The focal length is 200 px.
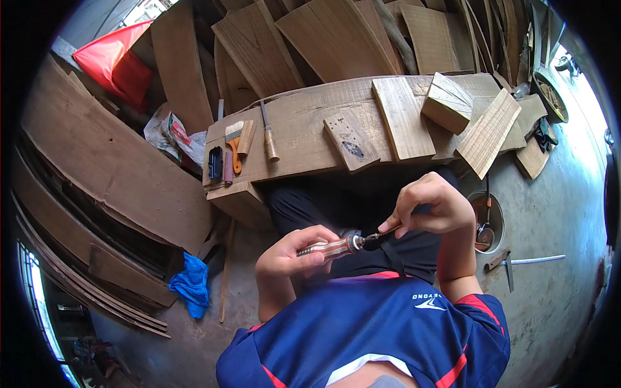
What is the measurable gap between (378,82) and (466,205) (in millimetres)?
485

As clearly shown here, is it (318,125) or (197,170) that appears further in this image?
(197,170)

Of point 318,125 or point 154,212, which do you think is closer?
point 318,125

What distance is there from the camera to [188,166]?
87.8 cm

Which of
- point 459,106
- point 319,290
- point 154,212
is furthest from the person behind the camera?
point 154,212

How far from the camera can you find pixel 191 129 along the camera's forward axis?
2.501ft

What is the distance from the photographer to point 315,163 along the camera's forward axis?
21.85 inches

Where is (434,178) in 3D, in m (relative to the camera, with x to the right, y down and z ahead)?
(0.140, -0.025, 0.201)

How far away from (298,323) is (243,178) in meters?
0.475

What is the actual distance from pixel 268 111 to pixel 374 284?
599 millimetres

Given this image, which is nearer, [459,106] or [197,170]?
[459,106]

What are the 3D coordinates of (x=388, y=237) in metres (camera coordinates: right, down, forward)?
(0.214, 0.108, 0.541)

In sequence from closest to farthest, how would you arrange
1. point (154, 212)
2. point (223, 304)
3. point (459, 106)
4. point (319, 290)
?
point (319, 290)
point (459, 106)
point (154, 212)
point (223, 304)

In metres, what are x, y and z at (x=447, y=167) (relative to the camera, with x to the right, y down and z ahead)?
(0.468, -0.116, 0.581)

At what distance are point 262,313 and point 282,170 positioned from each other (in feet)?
1.286

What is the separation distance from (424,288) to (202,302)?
0.999 metres

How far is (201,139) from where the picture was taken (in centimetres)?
79.5

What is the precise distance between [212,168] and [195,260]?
50.0cm

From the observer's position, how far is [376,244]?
565 mm

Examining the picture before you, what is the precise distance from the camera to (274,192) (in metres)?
0.602

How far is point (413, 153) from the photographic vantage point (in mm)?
472

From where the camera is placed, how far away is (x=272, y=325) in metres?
0.240

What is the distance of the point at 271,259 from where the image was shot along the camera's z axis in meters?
0.286
